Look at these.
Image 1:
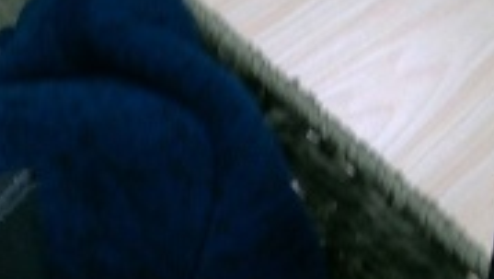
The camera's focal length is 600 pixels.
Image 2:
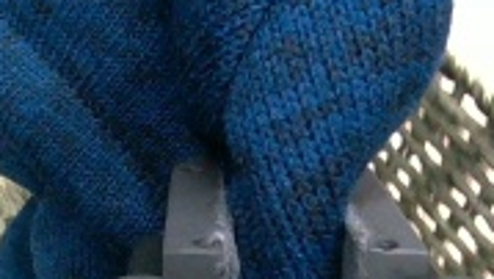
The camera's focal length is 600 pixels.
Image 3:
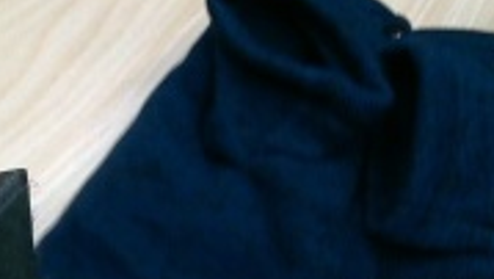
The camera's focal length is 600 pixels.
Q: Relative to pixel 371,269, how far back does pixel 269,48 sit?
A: 0.036 m
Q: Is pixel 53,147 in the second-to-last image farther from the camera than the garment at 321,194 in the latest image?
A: no
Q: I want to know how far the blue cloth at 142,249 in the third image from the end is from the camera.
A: 0.133 m
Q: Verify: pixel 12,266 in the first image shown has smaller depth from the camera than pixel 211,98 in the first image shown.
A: yes
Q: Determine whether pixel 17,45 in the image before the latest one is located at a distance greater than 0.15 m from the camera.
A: no
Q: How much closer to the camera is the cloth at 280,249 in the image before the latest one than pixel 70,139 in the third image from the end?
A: 0.043 m
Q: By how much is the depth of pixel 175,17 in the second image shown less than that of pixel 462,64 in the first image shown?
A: 0.227 m
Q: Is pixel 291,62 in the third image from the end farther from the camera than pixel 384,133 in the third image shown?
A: yes
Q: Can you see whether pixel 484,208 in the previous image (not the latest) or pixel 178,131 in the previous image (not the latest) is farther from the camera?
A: pixel 484,208 in the previous image (not the latest)
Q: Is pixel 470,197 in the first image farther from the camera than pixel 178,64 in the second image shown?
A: yes
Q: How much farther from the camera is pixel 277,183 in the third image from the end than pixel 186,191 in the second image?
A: 0.046 m
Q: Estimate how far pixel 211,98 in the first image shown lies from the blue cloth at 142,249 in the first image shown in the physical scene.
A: 0.038 m
